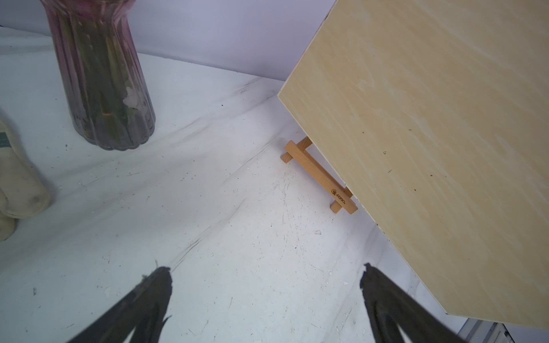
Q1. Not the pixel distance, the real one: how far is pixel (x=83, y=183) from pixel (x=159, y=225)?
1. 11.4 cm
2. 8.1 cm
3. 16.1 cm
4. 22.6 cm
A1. 1

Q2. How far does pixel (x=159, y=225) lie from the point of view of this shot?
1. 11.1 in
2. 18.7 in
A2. 1

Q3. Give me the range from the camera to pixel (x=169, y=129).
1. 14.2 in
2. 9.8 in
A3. 1

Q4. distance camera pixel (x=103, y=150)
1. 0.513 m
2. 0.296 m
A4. 2

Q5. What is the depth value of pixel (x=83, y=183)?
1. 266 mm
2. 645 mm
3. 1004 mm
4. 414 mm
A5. 1

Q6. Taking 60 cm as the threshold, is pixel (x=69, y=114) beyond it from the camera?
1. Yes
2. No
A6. 2

